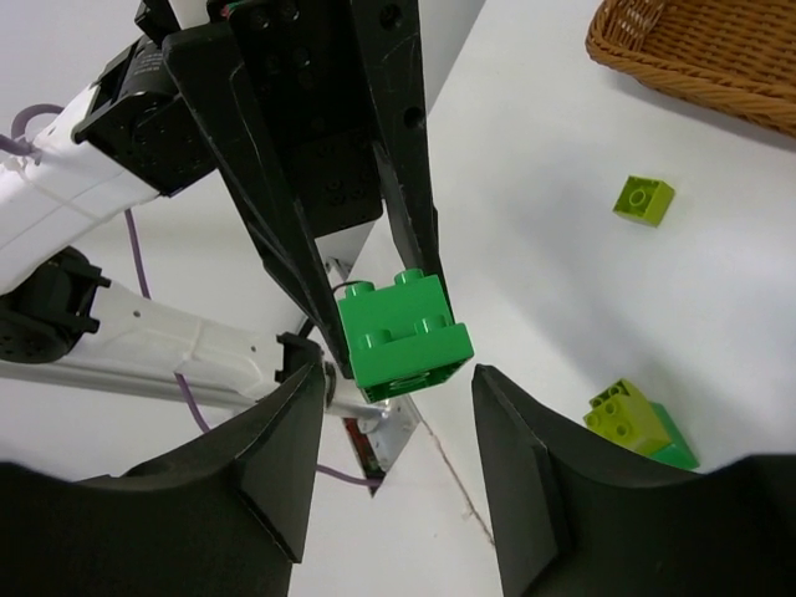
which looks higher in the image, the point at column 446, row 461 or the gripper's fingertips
the gripper's fingertips
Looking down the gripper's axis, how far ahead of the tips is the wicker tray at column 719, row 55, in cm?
30.3 cm
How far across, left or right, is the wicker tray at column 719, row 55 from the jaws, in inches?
9.6 in right
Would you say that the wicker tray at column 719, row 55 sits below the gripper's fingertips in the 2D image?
no
